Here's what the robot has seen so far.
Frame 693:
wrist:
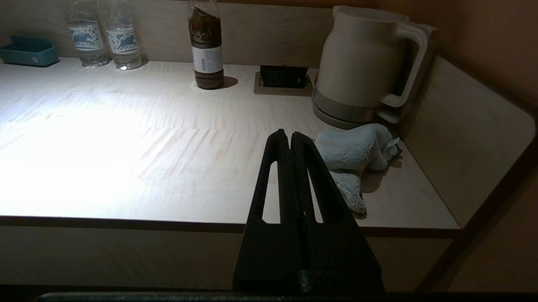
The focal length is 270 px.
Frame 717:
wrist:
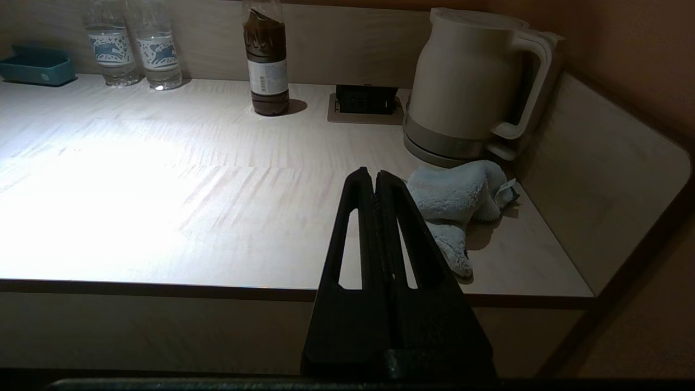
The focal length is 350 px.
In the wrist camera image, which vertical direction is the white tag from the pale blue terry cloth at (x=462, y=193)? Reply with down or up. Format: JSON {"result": "up"}
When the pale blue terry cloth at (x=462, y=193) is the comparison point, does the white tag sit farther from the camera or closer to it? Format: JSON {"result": "farther"}
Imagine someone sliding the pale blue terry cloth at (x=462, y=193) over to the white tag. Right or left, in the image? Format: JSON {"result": "left"}
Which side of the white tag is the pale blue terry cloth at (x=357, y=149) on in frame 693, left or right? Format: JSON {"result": "right"}
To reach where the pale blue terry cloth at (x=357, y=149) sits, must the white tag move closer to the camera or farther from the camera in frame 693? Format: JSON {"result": "closer"}
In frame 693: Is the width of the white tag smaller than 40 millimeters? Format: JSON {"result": false}
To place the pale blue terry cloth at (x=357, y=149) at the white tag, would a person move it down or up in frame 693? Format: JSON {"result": "up"}
